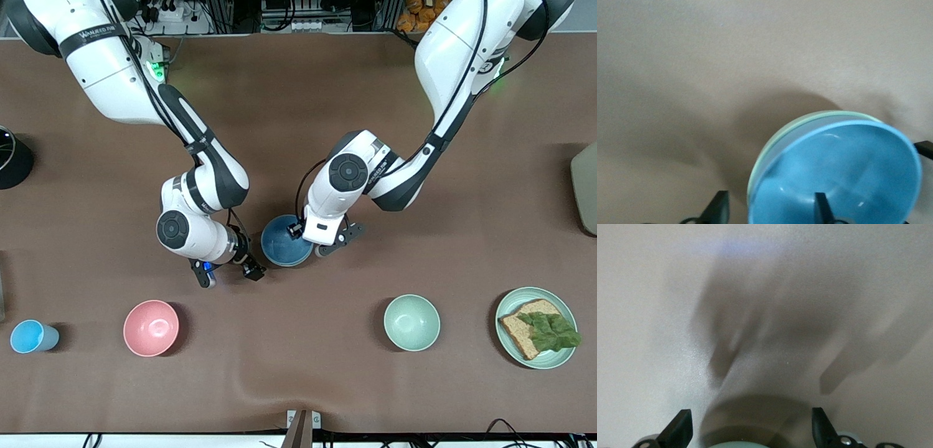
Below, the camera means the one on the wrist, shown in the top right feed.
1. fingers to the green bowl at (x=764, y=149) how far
roughly 4.5 centimeters
